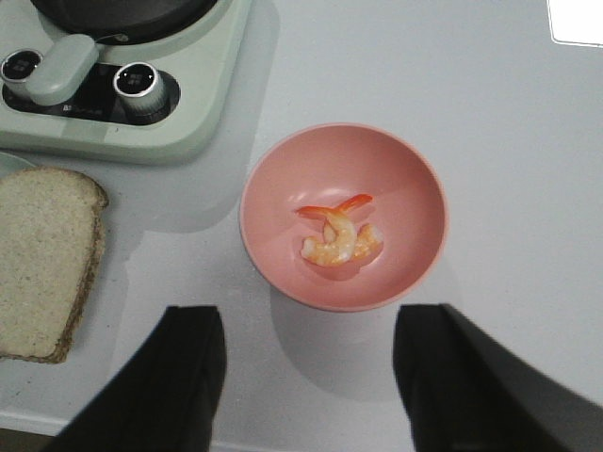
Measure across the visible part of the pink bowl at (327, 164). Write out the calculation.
Actual size ≈ 13.3 cm
Edge pixels: (239, 217), (447, 217)
Apparent size = 447 - 239 = 208 px
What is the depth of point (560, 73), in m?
0.414
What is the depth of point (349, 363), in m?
0.318
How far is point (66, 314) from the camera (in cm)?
30.3
